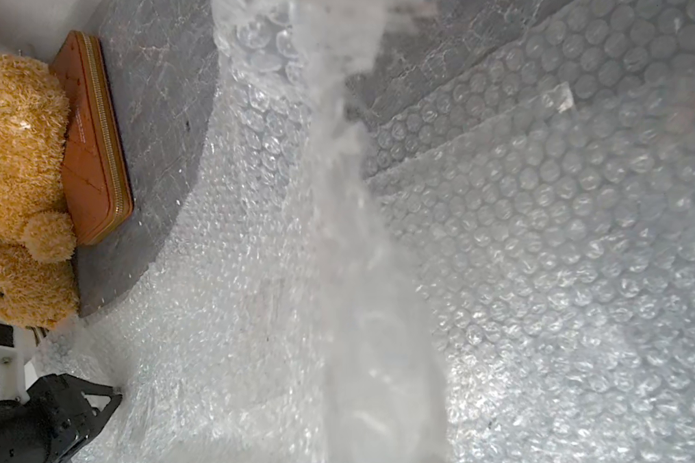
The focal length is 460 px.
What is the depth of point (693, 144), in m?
0.190
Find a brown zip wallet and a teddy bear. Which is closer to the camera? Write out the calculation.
Brown zip wallet: pixel (97, 188), depth ≈ 45.6 cm
Teddy bear: pixel (1, 108), depth ≈ 40.5 cm
Comparison: 40.5 < 45.6
Answer: teddy bear
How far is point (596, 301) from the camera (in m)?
0.215
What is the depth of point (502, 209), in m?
0.239
